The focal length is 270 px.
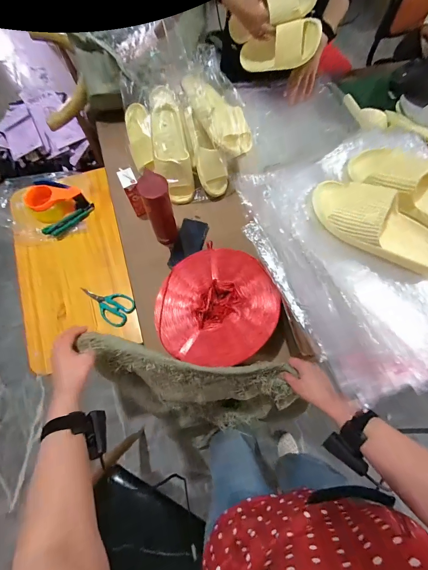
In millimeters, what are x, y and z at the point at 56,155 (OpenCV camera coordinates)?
(-598, -489, 1014)

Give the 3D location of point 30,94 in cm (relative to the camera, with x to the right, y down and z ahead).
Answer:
(-72.3, -75.1, 105.3)

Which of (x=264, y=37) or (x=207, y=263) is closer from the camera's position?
(x=207, y=263)

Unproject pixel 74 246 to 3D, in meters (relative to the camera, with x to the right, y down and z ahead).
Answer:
(-0.422, -0.116, 0.810)

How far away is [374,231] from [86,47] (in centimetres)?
96.0

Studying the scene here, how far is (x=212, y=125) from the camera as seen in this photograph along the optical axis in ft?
2.39

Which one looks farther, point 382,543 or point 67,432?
point 67,432

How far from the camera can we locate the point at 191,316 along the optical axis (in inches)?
23.28

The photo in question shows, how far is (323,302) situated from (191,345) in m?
0.28

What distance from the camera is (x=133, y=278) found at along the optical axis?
2.612 feet

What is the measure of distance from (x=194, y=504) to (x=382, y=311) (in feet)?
4.01

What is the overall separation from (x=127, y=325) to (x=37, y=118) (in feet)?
3.15

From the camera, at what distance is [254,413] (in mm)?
835

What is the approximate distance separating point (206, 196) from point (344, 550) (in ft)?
2.61

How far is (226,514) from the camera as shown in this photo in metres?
0.51

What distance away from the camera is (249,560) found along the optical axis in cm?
37.2

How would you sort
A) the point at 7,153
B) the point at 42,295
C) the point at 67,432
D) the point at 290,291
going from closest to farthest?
1. the point at 67,432
2. the point at 290,291
3. the point at 42,295
4. the point at 7,153

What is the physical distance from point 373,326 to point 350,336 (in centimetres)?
3.7

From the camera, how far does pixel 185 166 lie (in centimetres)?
75.0

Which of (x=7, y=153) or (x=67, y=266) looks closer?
(x=67, y=266)

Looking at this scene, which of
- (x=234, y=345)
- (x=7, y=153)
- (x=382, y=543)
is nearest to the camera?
(x=382, y=543)

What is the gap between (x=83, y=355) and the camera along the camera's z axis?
50.2 cm

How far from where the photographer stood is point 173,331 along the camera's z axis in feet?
1.90
